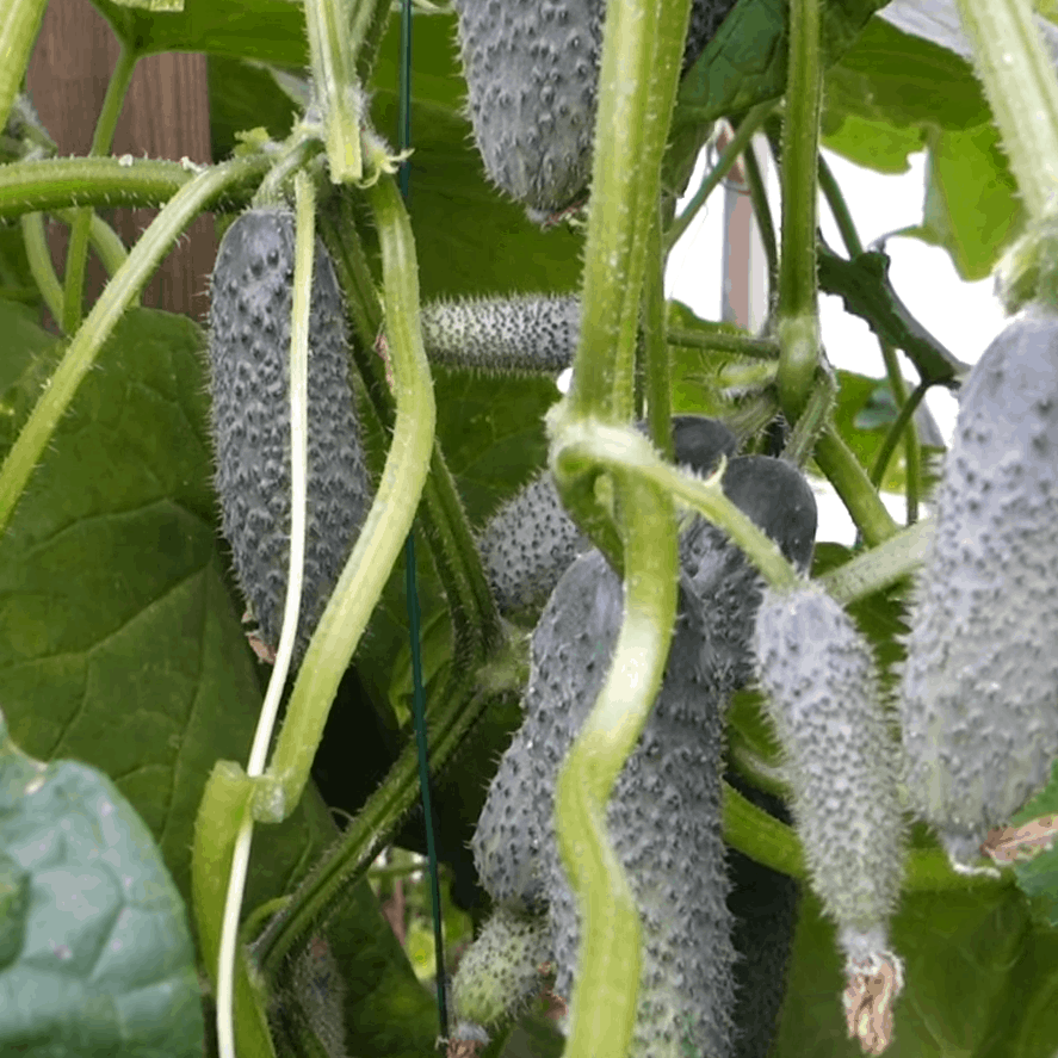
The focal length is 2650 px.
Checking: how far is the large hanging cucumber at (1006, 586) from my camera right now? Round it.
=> 47 centimetres.
